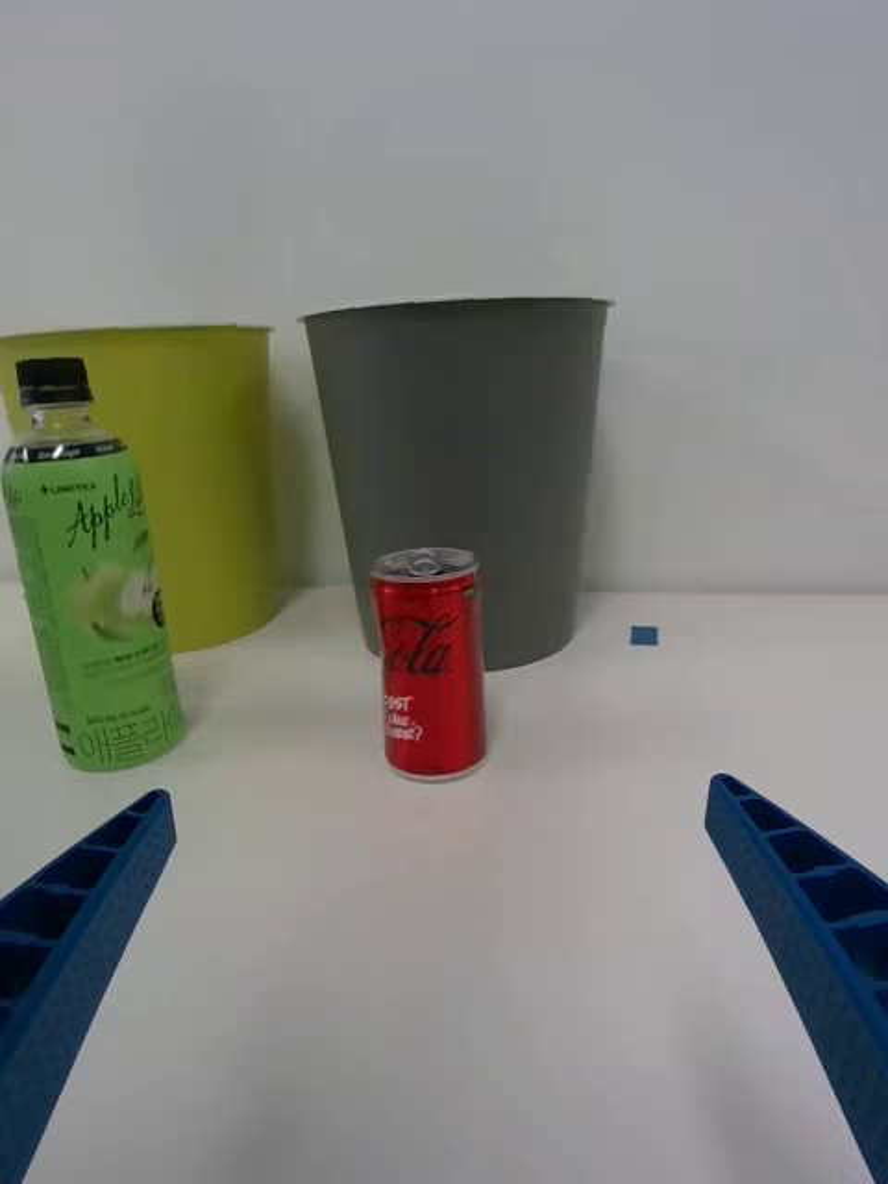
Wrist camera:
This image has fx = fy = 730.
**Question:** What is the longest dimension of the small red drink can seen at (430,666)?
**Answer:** 0.112 m.

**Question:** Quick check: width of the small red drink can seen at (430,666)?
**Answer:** 0.048 m.

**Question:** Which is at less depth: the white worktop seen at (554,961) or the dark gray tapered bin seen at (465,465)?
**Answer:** The white worktop.

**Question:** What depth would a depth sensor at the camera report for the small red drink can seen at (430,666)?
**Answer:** 0.333 m.

